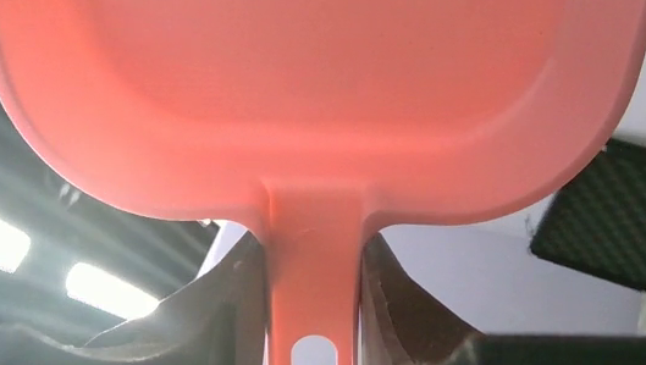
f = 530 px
How far back from the lens is the dustpan at (312, 40)? [millimeters]
137 mm.
camera to the point at (580, 305) distance pls
[millimeters]
1051 mm.
Straight-line distance, the dustpan at (312, 40) to the point at (248, 142)? [millimeters]
32 mm.
